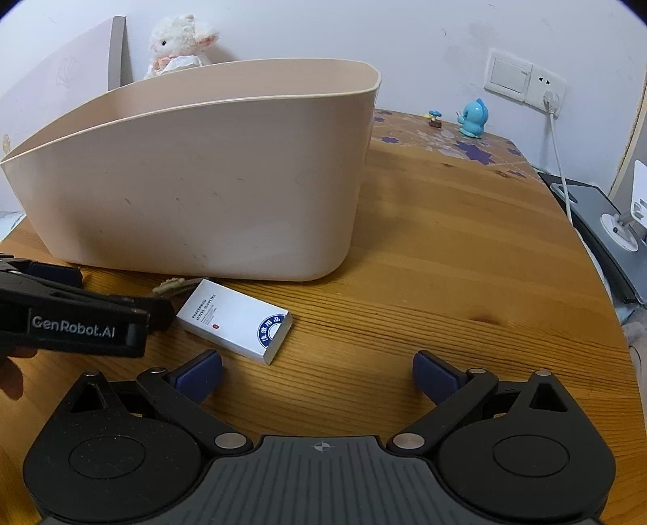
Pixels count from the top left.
Out of the spot at pixel (309,262) and the white plush lamb near (178,45), which is closer in?
Answer:
the spot at pixel (309,262)
Could you estimate how far the round wooden table near (465,250) is from the camera?
Answer:
8.8in
How far is it from the tiny toy near (435,119) over to the blue figurine near (473,119)?
Answer:
2.7in
Give me the depth of the tiny toy near (435,119).
Answer:
17.3in
Could you estimate how far the blue figurine near (473,119) is from the camera?
Answer:
15.8in
How much extra distance from the camera does the spot at pixel (493,345) have compared with the spot at pixel (204,160)?
Answer:
2.0in
